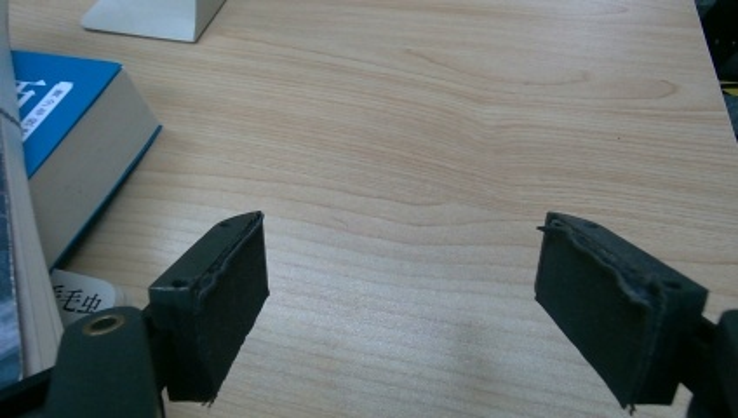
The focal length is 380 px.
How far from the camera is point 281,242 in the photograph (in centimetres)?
15.9

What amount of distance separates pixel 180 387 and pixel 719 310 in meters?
0.175

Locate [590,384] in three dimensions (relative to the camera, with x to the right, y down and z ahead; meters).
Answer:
(0.076, 0.060, 0.127)

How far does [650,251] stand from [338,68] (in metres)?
0.169

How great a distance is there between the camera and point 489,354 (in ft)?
0.438

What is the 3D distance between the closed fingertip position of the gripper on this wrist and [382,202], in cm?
5.4

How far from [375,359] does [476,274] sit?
5.0 centimetres

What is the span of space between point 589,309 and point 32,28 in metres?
0.334

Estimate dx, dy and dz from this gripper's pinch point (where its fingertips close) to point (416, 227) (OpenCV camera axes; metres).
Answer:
(0.012, 0.001, 0.047)

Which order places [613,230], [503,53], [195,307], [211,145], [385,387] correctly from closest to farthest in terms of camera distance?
[195,307]
[385,387]
[613,230]
[211,145]
[503,53]

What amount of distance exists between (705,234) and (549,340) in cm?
8.2

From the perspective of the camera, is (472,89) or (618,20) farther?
(618,20)

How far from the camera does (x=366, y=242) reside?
0.515ft

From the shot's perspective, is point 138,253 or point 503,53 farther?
point 503,53

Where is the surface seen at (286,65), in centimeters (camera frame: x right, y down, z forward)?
(-4.6, -8.0, 21.2)

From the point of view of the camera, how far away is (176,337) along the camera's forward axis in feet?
0.208

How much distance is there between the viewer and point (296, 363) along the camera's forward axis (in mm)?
136

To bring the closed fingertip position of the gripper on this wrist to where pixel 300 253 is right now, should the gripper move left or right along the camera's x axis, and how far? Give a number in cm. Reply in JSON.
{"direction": "left", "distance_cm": 3.7}

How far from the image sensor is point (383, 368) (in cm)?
13.3

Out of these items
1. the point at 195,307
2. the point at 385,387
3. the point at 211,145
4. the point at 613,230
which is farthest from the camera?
the point at 211,145

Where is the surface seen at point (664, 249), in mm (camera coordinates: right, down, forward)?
(117, 16, 149)

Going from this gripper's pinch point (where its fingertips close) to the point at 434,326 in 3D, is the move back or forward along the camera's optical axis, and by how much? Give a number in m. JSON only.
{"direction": "forward", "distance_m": 0.027}

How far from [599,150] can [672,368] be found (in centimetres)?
13.6

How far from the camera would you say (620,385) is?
6.7 centimetres

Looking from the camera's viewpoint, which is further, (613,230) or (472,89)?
(472,89)

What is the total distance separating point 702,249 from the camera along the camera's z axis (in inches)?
5.82

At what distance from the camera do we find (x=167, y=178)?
0.178 metres
